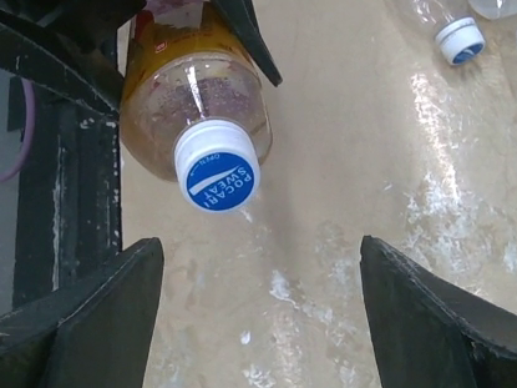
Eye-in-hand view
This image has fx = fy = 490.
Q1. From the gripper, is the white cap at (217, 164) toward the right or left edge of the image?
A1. Left

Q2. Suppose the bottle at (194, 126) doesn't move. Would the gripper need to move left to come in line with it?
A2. Yes

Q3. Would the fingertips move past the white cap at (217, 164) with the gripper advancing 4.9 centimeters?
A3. Yes

